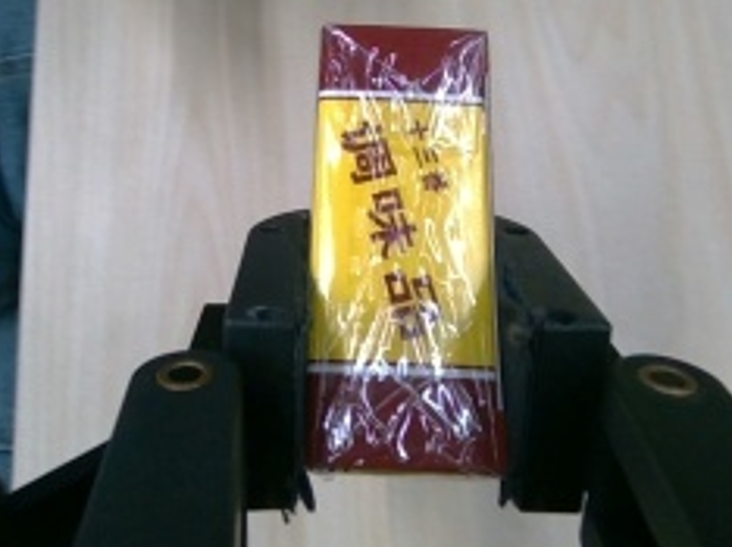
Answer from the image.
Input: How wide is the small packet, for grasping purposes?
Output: ~0.9 inches
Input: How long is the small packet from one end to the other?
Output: ~2.4 inches
